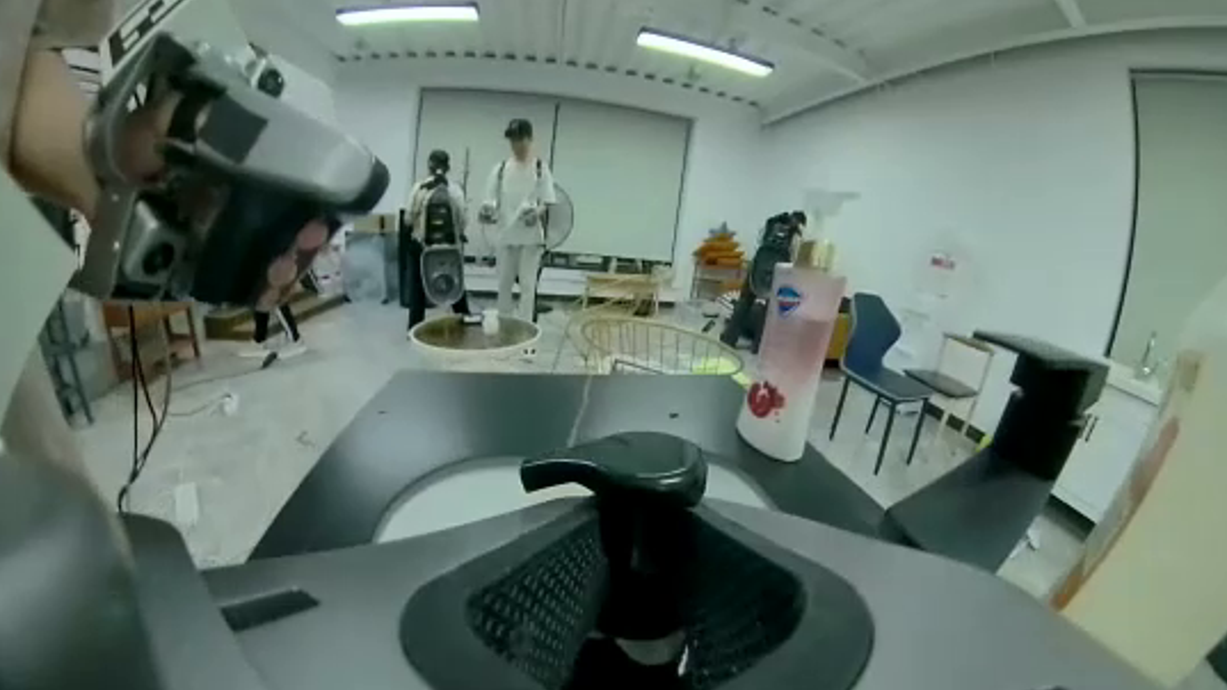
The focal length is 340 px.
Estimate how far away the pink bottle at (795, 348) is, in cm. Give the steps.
Physical size ≈ 6.1 cm
Endpoints: (761, 340), (823, 356)
Size in the image = √((823 − 761)² + (356 − 340)²) = 64 px
Depth = focal length × physical size / size in the image = 340 × 6.1 / 64 = 32.4 cm
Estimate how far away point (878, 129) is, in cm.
264.3
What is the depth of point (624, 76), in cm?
380.6
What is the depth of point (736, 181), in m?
4.545
